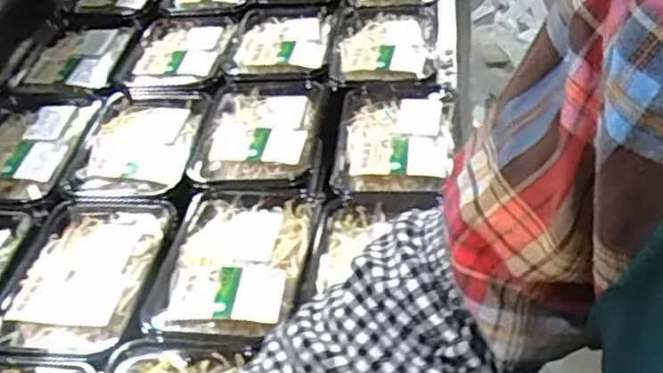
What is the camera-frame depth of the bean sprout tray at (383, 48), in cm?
86.3
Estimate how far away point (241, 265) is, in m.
0.596
